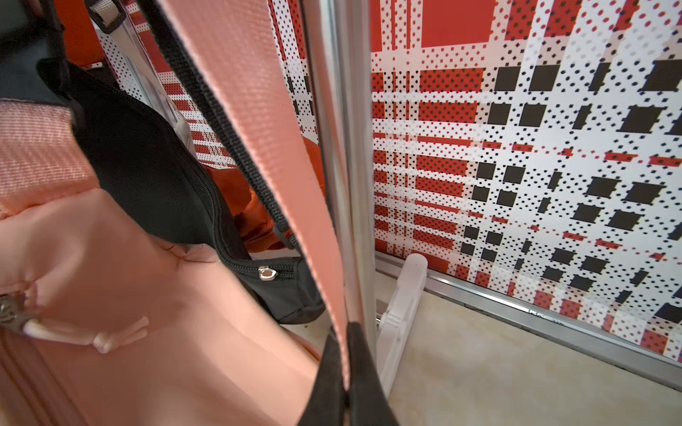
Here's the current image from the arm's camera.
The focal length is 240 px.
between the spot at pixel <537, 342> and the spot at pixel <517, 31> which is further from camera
The spot at pixel <537, 342>
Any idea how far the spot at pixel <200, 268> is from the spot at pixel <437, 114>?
304 mm
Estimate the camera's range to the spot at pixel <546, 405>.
251 mm
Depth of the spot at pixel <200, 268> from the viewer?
198 mm
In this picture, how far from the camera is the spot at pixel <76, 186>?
135 mm
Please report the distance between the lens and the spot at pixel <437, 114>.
302 mm
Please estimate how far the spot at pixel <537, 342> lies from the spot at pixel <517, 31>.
332 mm
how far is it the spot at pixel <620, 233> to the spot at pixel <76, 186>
484 mm
